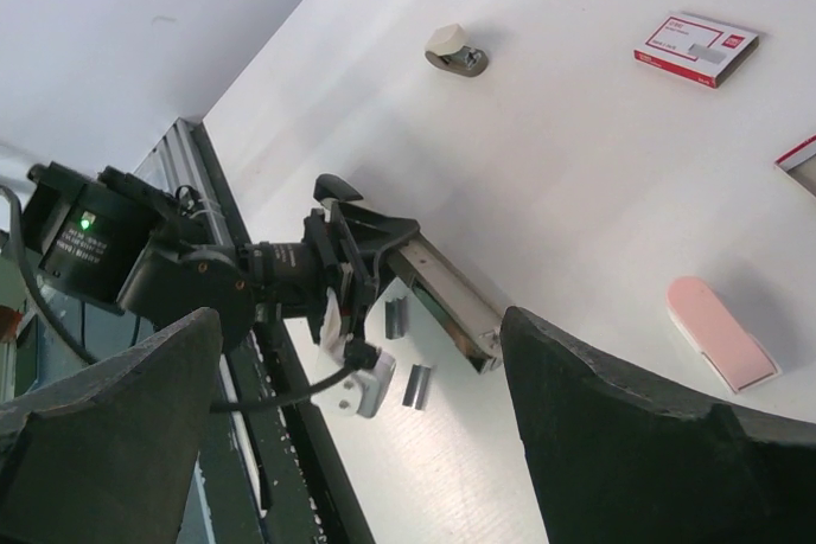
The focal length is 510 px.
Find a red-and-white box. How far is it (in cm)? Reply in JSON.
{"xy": [699, 49], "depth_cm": 35.9}
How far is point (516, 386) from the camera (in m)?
0.14
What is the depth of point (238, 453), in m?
0.50
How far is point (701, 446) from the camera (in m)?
0.06
